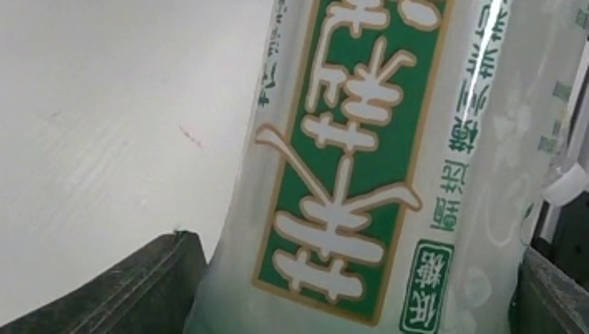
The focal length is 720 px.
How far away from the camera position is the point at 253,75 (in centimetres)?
42.1

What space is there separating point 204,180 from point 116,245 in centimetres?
5.8

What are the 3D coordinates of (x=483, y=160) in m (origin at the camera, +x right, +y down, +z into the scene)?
(0.028, -0.001, 0.103)

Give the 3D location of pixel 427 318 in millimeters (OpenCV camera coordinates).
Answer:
(20, 22, 104)

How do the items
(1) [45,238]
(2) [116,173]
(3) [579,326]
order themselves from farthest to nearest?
1. (2) [116,173]
2. (1) [45,238]
3. (3) [579,326]

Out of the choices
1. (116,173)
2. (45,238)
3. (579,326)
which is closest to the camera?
(579,326)

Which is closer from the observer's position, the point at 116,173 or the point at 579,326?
the point at 579,326

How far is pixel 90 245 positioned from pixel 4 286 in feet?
0.13

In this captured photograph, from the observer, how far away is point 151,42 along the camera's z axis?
403mm

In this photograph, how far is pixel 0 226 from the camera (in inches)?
13.04

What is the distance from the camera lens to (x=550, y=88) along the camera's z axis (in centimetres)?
10.6

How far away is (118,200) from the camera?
358 millimetres

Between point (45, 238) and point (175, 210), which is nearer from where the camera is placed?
point (45, 238)

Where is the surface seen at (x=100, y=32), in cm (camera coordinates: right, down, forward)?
(-10.1, -7.1, 39.2)

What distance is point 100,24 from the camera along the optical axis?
1.294ft

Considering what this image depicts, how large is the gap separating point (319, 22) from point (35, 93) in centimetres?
28.9

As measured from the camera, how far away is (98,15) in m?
0.40

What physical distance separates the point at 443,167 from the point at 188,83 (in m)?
0.31

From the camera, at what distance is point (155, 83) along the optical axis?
39.2cm

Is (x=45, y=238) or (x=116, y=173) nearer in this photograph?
(x=45, y=238)

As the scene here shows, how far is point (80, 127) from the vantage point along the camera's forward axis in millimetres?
366

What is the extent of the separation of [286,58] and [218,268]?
35 millimetres
